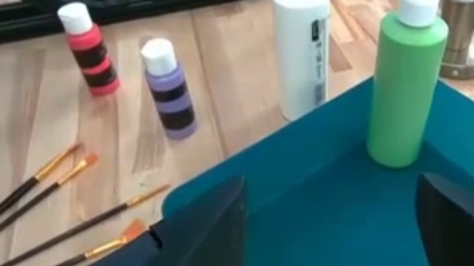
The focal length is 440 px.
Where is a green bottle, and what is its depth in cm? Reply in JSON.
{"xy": [414, 30], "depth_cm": 30.9}
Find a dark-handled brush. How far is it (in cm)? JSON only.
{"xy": [3, 205], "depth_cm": 37.5}
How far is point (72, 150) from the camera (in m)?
0.42
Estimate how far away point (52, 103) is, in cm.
47.7
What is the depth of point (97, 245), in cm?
35.0
